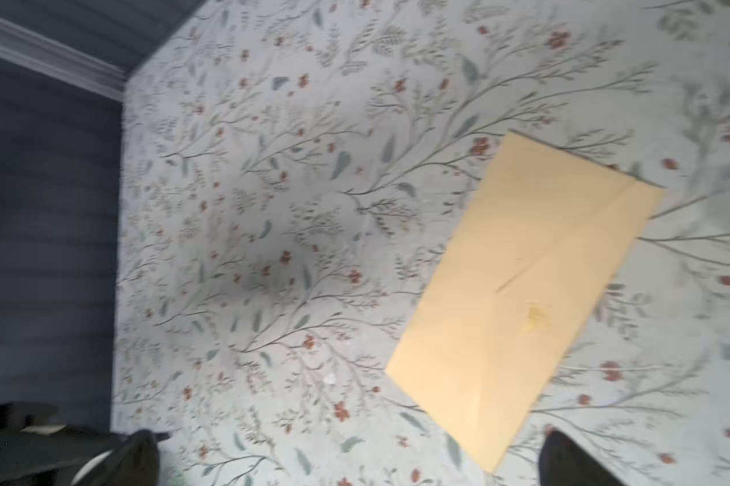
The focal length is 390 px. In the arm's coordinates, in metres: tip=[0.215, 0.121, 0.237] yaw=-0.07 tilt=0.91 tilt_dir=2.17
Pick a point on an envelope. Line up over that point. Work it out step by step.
Envelope: at (555, 216)
Spot straight below the gripper: (548, 360)
Gap right in the image ≈ 0.014 m
Gap up in the image ≈ 0.094 m
Image right, in the arm's axes = (cos(yaw), sin(yaw)) = (cos(-0.07), sin(-0.07)) = (0.998, -0.070)
Image up, in the arm's axes = (-sin(yaw), cos(yaw)) = (0.070, 0.998)
Move = gap right × image right + gap up × image up = 0.014 × (0.998, -0.070) + 0.094 × (0.070, 0.998) = (0.021, 0.093) m
New position = tip + move = (0.215, 0.121) + (0.021, 0.093) = (0.236, 0.214) m
Length of the move = √(0.021² + 0.093²) = 0.095 m
Already lined up (within 0.02 m)? 0.095 ≥ 0.02, so no
